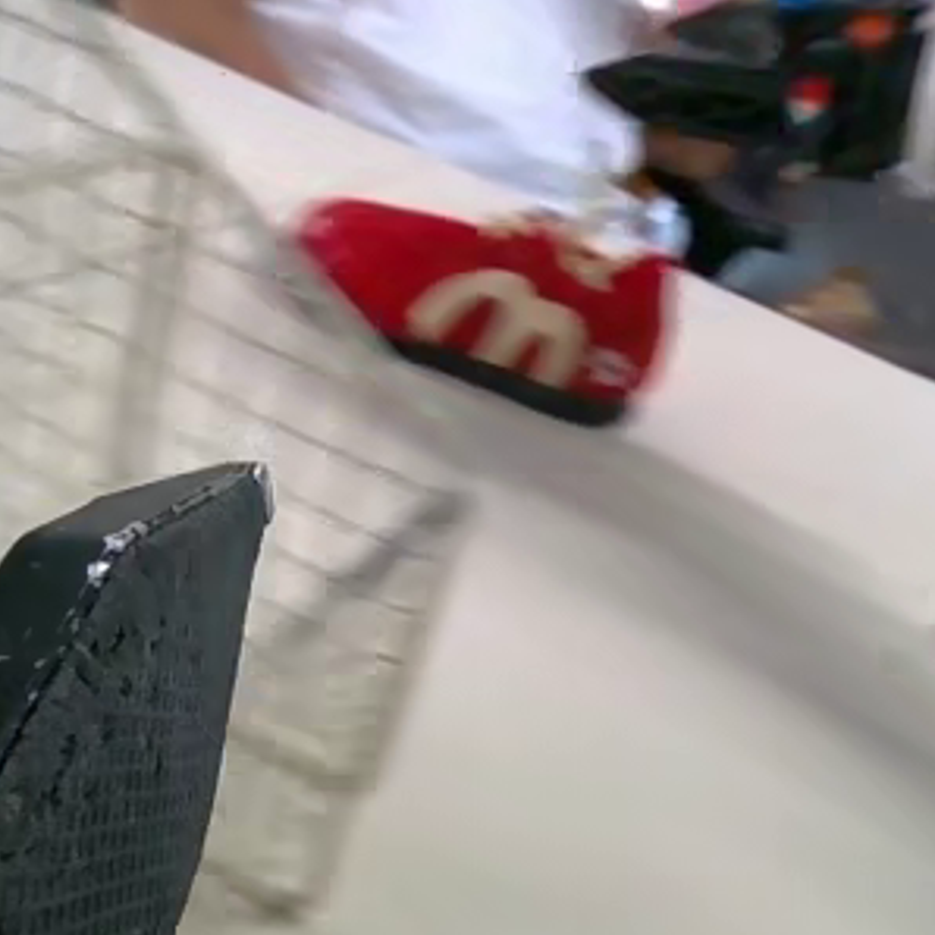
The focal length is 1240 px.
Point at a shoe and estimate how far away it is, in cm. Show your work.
Position in the image: (509, 305)
Endpoints: (296, 229), (661, 354)
Apparent size = sqrt((661 - 296)^2 + (354 - 229)^2) = 386 px
Physical size ≈ 15.3 cm
Distance from the camera = focal length * physical size / apparent size = 1240 * 15.3 / 386 = 49.2 cm
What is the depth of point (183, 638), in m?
0.08
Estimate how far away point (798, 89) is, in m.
0.41
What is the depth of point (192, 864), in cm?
8.5
